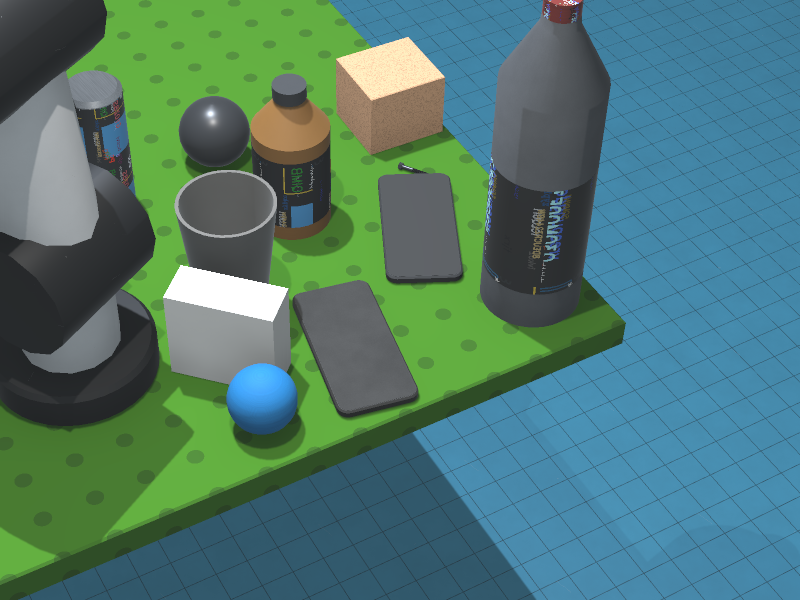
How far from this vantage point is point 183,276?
126.7 centimetres

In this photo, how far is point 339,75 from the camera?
1.52 m

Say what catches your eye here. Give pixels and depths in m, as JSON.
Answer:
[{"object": "cup", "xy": [228, 214], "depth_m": 1.346}, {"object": "phone", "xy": [354, 348], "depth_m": 1.326}]

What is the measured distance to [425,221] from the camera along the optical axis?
4.724ft

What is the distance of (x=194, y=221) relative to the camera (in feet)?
4.36

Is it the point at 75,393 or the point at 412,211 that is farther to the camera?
the point at 412,211

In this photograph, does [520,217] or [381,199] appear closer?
[520,217]

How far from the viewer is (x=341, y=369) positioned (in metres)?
1.31

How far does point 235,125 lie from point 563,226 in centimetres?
35.2

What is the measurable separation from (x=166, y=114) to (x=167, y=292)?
0.35 m

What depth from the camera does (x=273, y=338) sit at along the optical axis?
1.25 meters

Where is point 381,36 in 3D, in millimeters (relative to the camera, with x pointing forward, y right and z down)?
(3014, -35, -504)

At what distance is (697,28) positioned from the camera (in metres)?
3.06

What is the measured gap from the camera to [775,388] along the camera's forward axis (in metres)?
2.40

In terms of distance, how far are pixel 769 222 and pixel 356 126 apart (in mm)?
1321

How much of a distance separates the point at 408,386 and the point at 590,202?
212mm

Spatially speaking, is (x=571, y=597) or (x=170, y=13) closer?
(x=170, y=13)

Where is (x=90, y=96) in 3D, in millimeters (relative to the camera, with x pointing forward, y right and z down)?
(1355, -266, -175)
